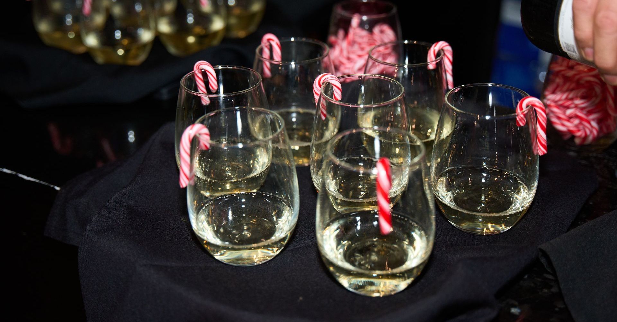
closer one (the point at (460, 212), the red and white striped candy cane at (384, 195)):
red and white striped candy cane at (384, 195)
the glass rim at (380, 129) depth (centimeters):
71
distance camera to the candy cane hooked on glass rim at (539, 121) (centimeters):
73
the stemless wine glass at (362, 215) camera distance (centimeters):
72
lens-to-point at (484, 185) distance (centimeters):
77
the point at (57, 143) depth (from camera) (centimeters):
98
